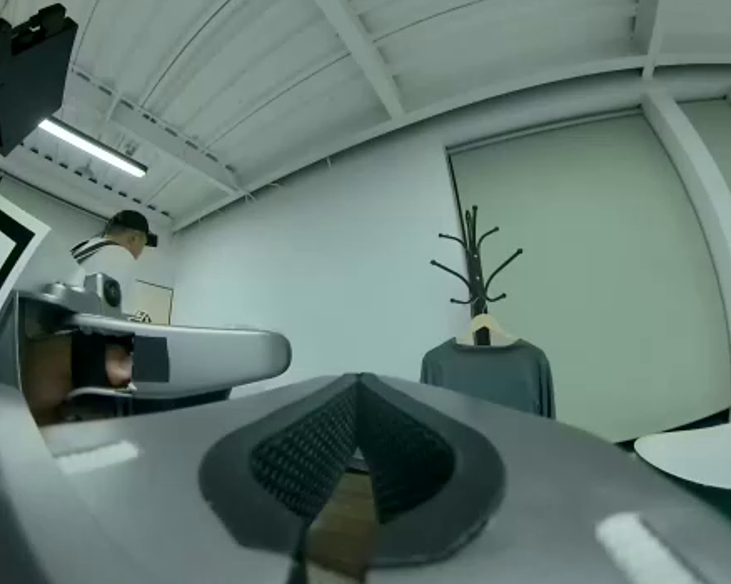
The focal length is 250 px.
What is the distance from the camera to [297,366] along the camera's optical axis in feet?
6.05

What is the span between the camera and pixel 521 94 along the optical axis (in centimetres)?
125.2

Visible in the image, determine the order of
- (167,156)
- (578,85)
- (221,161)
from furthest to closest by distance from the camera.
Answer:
(221,161) → (167,156) → (578,85)

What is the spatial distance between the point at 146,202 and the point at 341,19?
363.5cm

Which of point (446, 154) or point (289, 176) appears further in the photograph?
point (289, 176)

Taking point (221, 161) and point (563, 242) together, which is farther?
point (221, 161)

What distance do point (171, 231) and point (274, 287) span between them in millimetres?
2687

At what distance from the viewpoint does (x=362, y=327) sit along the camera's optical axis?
1673 millimetres

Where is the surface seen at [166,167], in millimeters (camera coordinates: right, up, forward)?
(-2244, 1301, 2164)

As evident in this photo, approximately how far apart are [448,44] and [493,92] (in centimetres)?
43.9

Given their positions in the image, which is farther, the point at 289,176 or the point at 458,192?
the point at 289,176

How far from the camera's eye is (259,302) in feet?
7.13

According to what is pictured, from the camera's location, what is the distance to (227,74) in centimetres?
124.4

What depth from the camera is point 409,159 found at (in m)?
1.68

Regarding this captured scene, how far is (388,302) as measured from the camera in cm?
162.2

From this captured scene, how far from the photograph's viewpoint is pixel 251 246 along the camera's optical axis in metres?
2.39

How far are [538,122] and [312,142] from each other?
179.6 cm

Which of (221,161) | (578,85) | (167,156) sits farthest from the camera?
(221,161)

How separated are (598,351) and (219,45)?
289.2cm

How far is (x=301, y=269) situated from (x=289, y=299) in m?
0.26

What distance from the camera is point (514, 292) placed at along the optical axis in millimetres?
1338

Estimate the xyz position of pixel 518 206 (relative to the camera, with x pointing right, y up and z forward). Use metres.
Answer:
(0.969, 0.519, 1.379)

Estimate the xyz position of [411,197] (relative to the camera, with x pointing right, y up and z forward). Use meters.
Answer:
(0.319, 0.648, 1.642)
